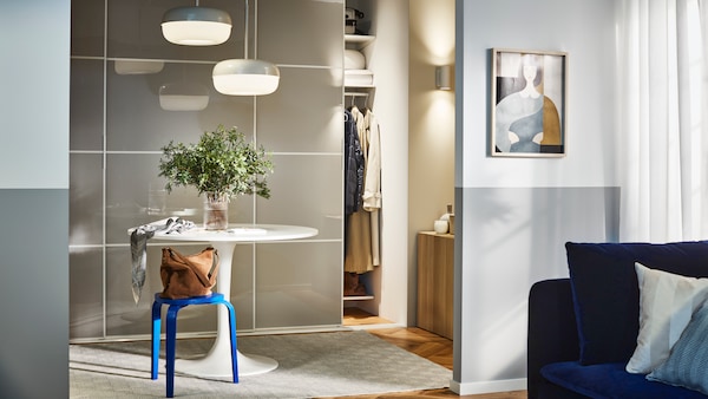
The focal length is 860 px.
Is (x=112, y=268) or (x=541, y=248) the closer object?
(x=541, y=248)

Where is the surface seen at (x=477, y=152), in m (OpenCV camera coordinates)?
(0.61, -0.23, 4.27)

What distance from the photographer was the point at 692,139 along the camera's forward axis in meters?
4.07

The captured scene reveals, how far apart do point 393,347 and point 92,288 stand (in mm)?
1921

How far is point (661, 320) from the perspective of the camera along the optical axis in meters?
2.94

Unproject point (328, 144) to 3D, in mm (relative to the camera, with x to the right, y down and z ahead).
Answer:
(-173, -375, 5891)

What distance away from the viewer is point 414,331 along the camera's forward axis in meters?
5.96

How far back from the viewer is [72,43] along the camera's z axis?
209 inches

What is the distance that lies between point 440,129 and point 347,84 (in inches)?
30.2

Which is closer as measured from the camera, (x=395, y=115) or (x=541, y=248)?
(x=541, y=248)

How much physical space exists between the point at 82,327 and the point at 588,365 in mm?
3466

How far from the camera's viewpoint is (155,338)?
4.47 metres

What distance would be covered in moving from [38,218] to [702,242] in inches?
101

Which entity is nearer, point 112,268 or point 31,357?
point 31,357

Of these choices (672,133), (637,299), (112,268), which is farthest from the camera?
(112,268)

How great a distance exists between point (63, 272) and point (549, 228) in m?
2.39

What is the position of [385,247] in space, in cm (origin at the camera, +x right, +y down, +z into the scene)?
(23, 35, 626)

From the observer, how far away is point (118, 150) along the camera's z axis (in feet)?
17.8

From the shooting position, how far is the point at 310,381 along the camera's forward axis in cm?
448

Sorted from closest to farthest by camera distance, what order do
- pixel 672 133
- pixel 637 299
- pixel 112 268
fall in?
pixel 637 299 < pixel 672 133 < pixel 112 268

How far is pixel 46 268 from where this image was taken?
3297mm

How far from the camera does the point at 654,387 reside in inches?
110

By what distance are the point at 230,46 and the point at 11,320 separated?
285 cm
